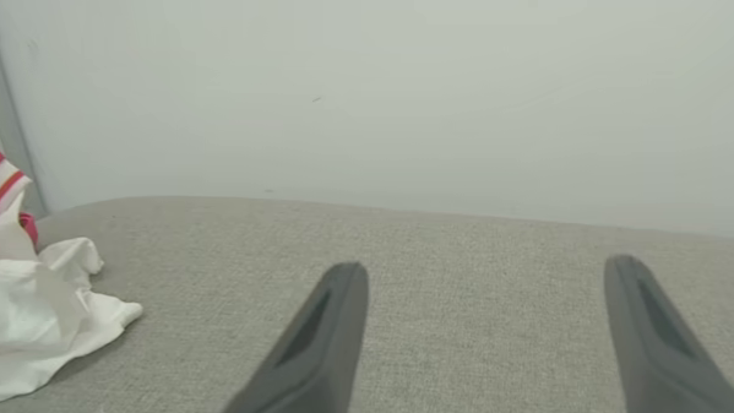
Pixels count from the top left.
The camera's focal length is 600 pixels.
Does the spot at <336, 167> or the spot at <560, 368> sit farther from the camera?
the spot at <336, 167>
How far is the spot at <74, 217> from where the picture was taken? Roughly is fine.
approx. 535 mm
Has the spot at <234, 357> got more than 170 mm of space between it and the camera? Write 1 for yes and 0 for no.
1
what depth is the spot at <469, 104> at
Roughly is fine.
approx. 628 mm
Estimate the real-world distance between the spot at <560, 368> and the spot at <234, 357>. Roughly is fine.
approx. 170 mm
Tell me if the spot at <371, 90> is beyond 1000 mm from the camera. Write 1 for yes and 0 for no.
0
Compute the norm of the vector from the spot at <400, 331> to the spot at <74, 217>. Roughly is fine.
approx. 320 mm
